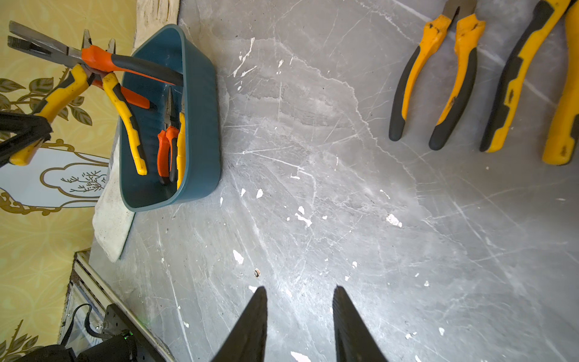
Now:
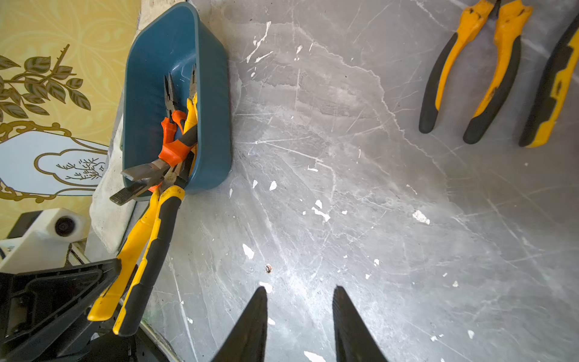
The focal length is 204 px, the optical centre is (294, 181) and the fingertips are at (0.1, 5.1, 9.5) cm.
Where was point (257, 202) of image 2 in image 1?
[245, 210]
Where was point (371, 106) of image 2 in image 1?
[347, 116]
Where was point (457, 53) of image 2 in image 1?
[420, 65]
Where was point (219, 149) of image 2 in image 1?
[208, 160]
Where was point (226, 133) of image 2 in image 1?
[216, 145]
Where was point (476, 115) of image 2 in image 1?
[439, 123]
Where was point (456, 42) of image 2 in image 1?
[419, 55]
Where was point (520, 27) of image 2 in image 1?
[474, 40]
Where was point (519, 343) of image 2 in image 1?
[485, 339]
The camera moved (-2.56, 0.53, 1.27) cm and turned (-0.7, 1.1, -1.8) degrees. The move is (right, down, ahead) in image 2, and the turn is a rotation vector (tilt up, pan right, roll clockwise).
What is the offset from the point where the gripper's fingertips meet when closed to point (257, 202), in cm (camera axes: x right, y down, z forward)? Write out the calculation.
Same point in image 1: (245, 210)
Lens distortion: small
Corrected for the turn = (245, 210) rotated by (0.7, -1.1, 1.8) degrees = (240, 206)
Shift in x = 240 − 257 = -17 px
Pixels from centre = 240 − 294 = -54 px
Depth = (focal length × move right − pixels from centre × move ahead) ÷ shift = (204 × (-2.56) − (-54) × 1.27) ÷ (-17) = (-522.24 − (-68.58)) ÷ (-17) = -453.66 ÷ (-17) = 26.7 cm
Right of the camera ≈ -4.9 cm
Down from the camera ≈ 2.5 cm
Offset = (right, down, depth) − fingertips = (-4.9, 2.5, 26.7) − (0.1, 5.1, 9.5) = (-5.0, -2.6, 17.2) cm
Between the fingers? no
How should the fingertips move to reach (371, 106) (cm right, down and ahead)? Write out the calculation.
Same point in image 1: (347, 116)
Lens distortion: small
Corrected for the turn = (347, 116) rotated by (0.7, -1.1, 1.8) degrees = (345, 115)
Shift in x = 345 − 371 = -26 px
Pixels from centre = 345 − 294 = 51 px
Depth = (focal length × move right − pixels from centre × move ahead) ÷ shift = (204 × (-2.56) − 51 × 1.27) ÷ (-26) = (-522.24 − 64.77) ÷ (-26) = -587.01 ÷ (-26) = 22.6 cm
Right of the camera ≈ 8.5 cm
Down from the camera ≈ -7.8 cm
Offset = (right, down, depth) − fingertips = (8.5, -7.8, 22.6) − (0.1, 5.1, 9.5) = (8.4, -12.9, 13.1) cm
Between the fingers? no
